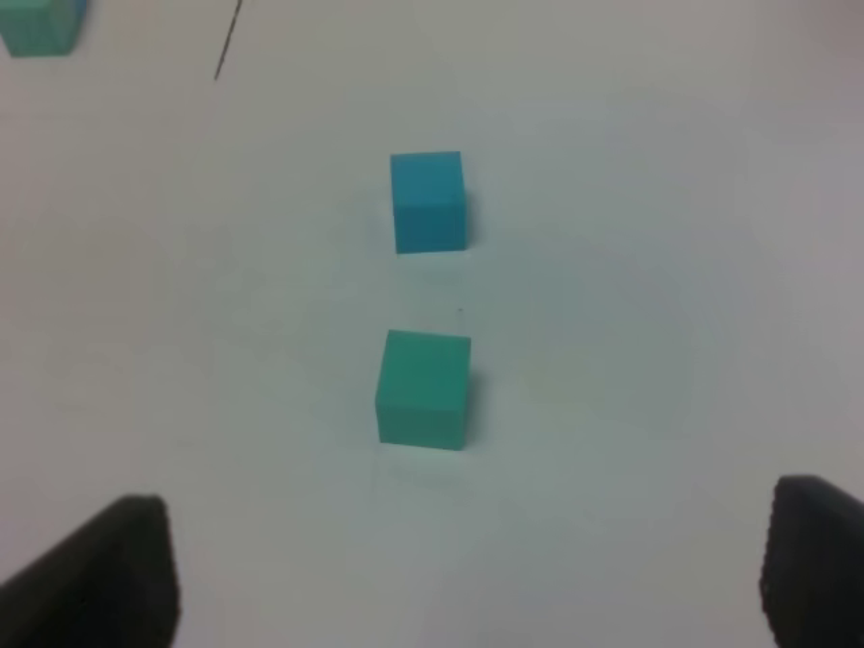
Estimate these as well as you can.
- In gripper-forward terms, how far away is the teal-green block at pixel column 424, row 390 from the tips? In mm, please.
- around 224 mm
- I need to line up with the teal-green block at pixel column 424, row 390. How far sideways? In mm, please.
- 6 mm to the left
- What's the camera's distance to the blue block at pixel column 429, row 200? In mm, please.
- around 433 mm
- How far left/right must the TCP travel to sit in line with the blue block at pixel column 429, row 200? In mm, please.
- 3 mm to the left
